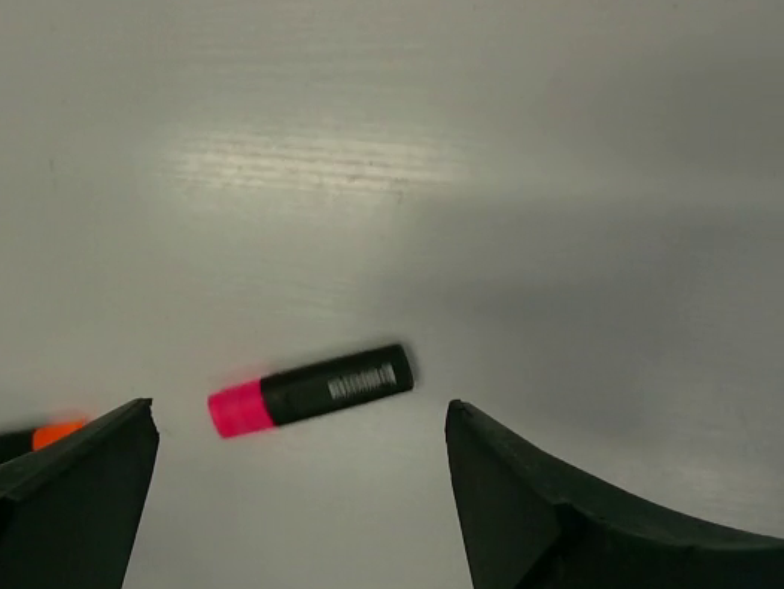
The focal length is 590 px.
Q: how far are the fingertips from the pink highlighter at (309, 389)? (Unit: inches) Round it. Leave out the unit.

5

